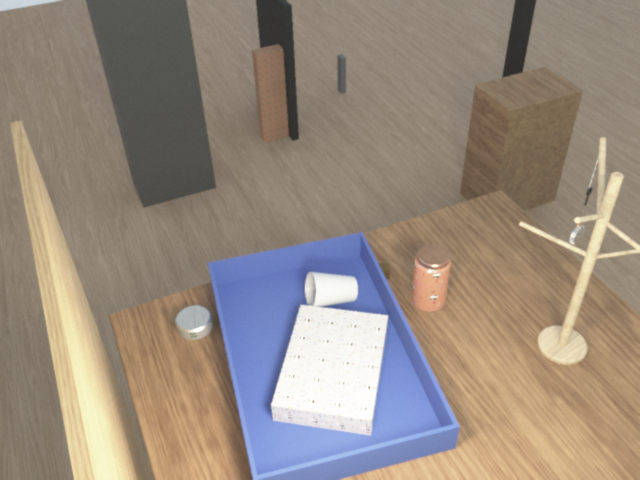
### For this photo, is the cup at pixel (329, 289) or point (589, 202) closer to the camera?
cup at pixel (329, 289)

### How far is the can at pixel (194, 322) from me, looking through this camera, in meters?
1.54

### What's the distance to the jar at pixel (431, 277) from the camera position, in meters?
1.51

### Say which is nearer to the lens: point (370, 309) or point (622, 288).
point (370, 309)

